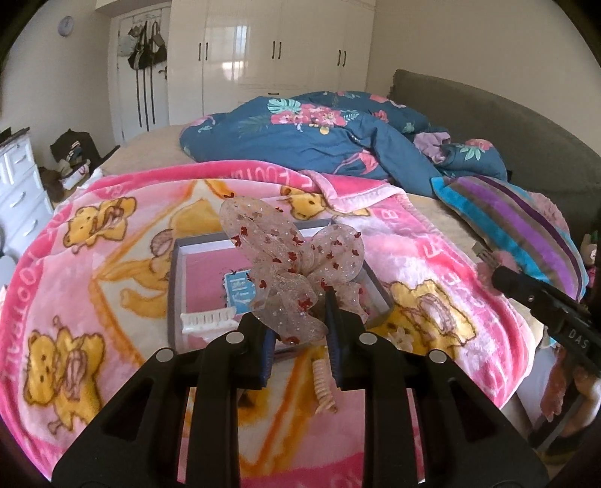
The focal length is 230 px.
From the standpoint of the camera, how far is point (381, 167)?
68.6cm

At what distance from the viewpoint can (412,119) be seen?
1069 millimetres

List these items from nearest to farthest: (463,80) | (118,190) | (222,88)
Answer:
(118,190)
(463,80)
(222,88)

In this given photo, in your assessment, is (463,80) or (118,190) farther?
(463,80)

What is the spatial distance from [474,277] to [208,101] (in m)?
2.687

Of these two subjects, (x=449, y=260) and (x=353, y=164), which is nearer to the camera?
(x=449, y=260)

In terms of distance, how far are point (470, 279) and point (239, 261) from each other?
1.559 feet

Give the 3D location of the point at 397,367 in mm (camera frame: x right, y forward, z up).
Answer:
(32, 62, -42)

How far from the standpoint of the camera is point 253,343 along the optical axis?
0.258 feet

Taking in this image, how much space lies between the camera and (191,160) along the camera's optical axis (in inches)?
30.59

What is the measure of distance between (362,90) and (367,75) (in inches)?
9.24

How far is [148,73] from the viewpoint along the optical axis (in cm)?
190.2

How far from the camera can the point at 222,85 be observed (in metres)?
1.996

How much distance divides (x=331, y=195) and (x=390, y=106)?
37.17 inches

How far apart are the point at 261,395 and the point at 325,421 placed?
8.1cm

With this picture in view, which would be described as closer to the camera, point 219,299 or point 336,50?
point 219,299

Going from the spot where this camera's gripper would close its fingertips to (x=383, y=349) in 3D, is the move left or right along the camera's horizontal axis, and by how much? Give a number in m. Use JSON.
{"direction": "right", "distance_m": 0.030}

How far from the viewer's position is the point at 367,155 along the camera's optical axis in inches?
26.82

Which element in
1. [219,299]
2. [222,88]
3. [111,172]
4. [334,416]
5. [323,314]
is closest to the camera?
[323,314]

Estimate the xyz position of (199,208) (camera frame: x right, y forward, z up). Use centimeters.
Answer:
(-23.7, 50.5, 7.3)

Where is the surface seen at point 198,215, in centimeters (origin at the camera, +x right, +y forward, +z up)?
(-22.6, 48.0, 5.3)

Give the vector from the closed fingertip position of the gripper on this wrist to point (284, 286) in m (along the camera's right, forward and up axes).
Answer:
(-0.007, -0.024, 0.013)

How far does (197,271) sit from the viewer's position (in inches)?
14.20

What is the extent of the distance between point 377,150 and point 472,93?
55.10 inches

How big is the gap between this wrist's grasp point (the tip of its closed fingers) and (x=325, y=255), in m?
0.030

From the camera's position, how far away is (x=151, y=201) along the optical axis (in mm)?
496

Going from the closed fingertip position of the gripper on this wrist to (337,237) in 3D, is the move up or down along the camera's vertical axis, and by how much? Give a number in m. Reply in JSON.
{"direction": "up", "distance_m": 0.036}
